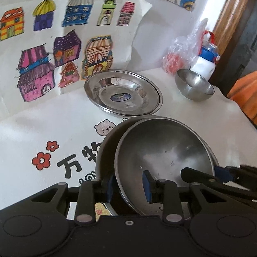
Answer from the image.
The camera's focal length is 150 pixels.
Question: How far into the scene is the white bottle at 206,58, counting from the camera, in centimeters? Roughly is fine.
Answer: 42 centimeters

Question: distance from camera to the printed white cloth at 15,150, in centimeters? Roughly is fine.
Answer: 20 centimeters

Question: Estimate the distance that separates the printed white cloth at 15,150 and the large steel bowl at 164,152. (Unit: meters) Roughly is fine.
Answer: 0.23 meters

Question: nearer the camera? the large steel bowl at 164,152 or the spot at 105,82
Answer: The large steel bowl at 164,152

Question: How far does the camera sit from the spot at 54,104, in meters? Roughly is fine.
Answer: 0.29 meters

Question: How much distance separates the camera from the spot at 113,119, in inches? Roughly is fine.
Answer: 12 inches

